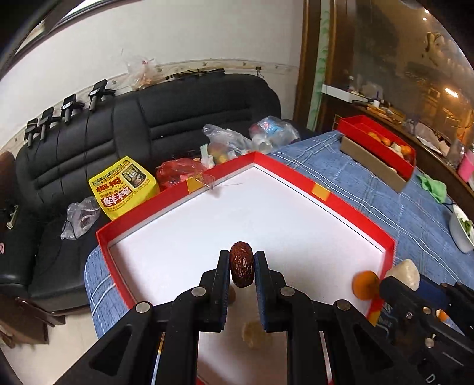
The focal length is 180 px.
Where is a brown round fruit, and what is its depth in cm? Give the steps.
Location: (240, 250)
Endpoints: (240, 241), (242, 287)
Size in pixels = √((242 − 240)² + (287 − 241)²) = 46 px
Physical size ≈ 3.1 cm
Distance = focal length × physical size / size in pixels = 180 × 3.1 / 46 = 12.1 cm
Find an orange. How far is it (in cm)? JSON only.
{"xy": [366, 282], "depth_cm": 14.3}
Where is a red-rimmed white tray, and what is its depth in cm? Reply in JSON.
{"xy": [158, 249], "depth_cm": 17.7}
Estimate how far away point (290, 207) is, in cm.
24.1
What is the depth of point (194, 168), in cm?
67.9
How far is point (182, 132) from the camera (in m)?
0.893
